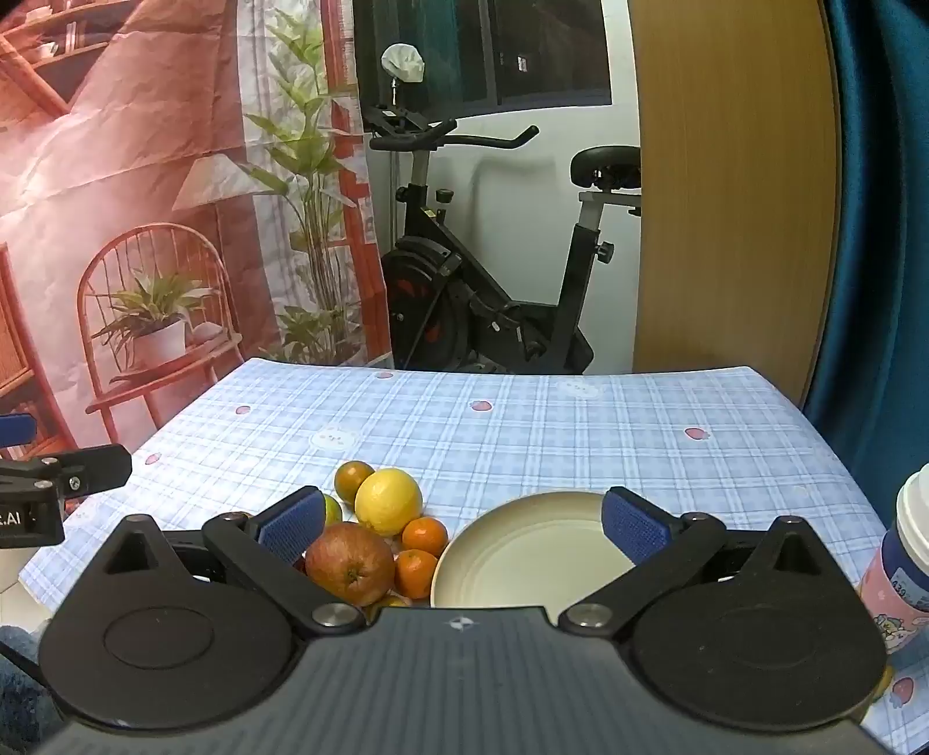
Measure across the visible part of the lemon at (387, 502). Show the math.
Physical size ≈ 5.0 cm
Endpoints: (366, 477), (406, 524)
Size in the image = √((406 - 366)² + (524 - 477)²) = 62 px
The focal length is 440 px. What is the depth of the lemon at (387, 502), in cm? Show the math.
Distance = focal length · physical size / size in the image = 440 · 5.0 / 62 = 35.5 cm
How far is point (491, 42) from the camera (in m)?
1.163
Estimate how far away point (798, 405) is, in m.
0.517
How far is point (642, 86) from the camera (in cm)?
47.5
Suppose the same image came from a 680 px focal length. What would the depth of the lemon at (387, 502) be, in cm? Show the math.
Distance = focal length · physical size / size in the image = 680 · 5.0 / 62 = 54.8 cm
